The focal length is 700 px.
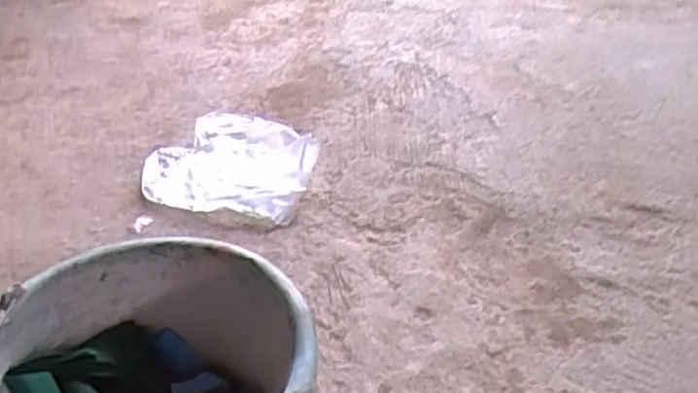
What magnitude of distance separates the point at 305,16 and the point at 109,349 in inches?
38.70

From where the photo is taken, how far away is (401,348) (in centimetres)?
70.1

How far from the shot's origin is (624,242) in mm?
850

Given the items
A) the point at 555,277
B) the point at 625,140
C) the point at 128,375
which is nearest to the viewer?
the point at 128,375

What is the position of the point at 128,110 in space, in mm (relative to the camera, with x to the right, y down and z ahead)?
(-335, -131, 1069)

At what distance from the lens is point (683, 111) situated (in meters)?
1.12

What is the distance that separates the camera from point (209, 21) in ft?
4.46

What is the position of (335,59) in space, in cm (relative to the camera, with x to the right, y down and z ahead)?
(-2.3, -24.1, 124.1)

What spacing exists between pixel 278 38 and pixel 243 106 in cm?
29.1

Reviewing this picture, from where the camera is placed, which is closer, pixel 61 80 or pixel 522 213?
pixel 522 213

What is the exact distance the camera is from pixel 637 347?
28.20 inches

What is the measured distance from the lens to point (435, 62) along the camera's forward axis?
1.25 metres

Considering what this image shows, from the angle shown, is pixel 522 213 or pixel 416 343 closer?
pixel 416 343

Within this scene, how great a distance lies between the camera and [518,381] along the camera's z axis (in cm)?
67.5

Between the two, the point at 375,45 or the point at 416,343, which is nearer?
the point at 416,343

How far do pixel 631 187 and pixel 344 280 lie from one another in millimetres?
432

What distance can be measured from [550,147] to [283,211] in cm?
41.4

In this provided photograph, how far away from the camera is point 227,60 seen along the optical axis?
123.9 centimetres

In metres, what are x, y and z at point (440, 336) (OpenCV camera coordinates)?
(0.094, 0.143, 0.719)

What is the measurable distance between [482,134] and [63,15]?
905 mm

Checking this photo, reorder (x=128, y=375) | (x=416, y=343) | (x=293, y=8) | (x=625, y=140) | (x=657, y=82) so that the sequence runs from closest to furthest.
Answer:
(x=128, y=375), (x=416, y=343), (x=625, y=140), (x=657, y=82), (x=293, y=8)

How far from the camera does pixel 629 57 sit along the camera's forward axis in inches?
51.69

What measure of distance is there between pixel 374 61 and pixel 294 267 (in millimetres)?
560
